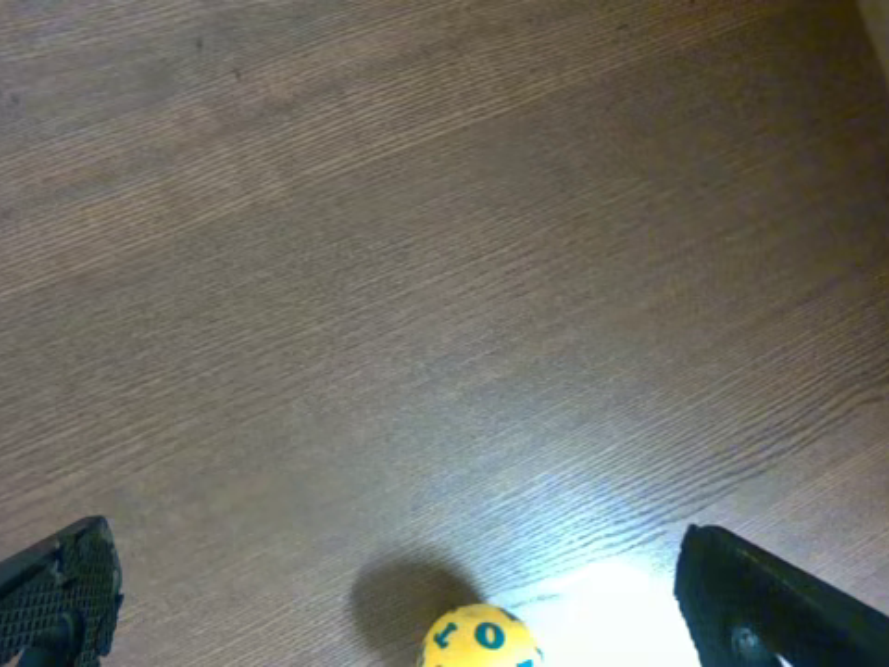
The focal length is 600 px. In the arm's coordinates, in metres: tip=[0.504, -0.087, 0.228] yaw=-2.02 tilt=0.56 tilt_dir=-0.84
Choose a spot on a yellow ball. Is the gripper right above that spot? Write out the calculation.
Yellow ball: at (478, 638)
Where the gripper would land: (306, 432)
Error right in the picture ≈ 0.079 m
Error up in the picture ≈ -0.094 m
Picture right, in the arm's axes = (cos(yaw), sin(yaw)) = (cos(-2.02), sin(-2.02)) = (-0.434, -0.901)
Picture up, in the arm's axes = (-sin(yaw), cos(yaw)) = (0.901, -0.434)
Move = error right · picture right + error up · picture up = 0.079 · (-0.434, -0.901) + (-0.094) · (0.901, -0.434) = (-0.119, -0.030) m
Target = tip + move = (0.504, -0.087) + (-0.119, -0.030) = (0.385, -0.117) m
Distance to move = √((-0.119)² + (-0.030)²) = 0.123 m
Lined up (within 0.02 m)? 0.123 ≥ 0.02, so no
